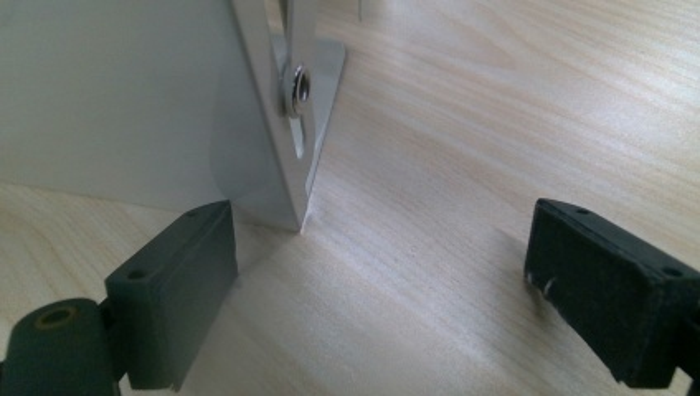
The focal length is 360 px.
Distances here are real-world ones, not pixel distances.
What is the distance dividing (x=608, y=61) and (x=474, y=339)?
127 mm

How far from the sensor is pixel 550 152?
123 millimetres

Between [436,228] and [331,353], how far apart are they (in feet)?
0.156

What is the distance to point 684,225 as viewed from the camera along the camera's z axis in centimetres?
11.0

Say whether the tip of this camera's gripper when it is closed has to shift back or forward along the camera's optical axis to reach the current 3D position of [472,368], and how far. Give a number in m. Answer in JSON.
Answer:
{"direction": "back", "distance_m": 0.021}

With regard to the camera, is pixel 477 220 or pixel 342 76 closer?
pixel 477 220

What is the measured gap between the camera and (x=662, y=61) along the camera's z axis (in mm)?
143

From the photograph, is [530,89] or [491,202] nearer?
[491,202]

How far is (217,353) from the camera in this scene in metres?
0.094

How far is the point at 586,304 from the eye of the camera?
0.230ft

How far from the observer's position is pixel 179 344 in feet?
0.217

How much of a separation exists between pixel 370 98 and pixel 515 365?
98 mm

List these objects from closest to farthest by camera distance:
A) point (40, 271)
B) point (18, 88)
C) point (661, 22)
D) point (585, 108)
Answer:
point (18, 88) → point (40, 271) → point (585, 108) → point (661, 22)

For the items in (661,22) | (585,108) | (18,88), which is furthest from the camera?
(661,22)

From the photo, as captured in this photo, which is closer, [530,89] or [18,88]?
[18,88]

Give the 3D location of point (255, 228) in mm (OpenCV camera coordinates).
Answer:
(-29, 10, 111)

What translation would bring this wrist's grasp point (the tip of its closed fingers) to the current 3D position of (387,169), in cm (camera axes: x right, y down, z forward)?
(0.4, -1.6, 0.8)

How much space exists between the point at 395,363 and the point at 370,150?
0.067 meters

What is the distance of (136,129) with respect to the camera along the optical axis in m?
0.074

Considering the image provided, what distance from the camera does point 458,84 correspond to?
0.453 feet

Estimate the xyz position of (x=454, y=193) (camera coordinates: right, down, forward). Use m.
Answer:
(0.034, -0.001, 0.116)

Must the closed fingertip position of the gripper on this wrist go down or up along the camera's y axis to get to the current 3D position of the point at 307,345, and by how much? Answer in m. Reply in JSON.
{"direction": "down", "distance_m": 0.033}

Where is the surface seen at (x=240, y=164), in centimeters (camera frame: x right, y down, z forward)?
(-2.4, -0.7, 7.9)

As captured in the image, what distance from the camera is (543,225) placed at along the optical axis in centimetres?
8.2

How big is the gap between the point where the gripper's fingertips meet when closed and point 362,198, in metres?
0.008

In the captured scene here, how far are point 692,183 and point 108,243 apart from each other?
7.36 inches

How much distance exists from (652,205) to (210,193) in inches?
5.27
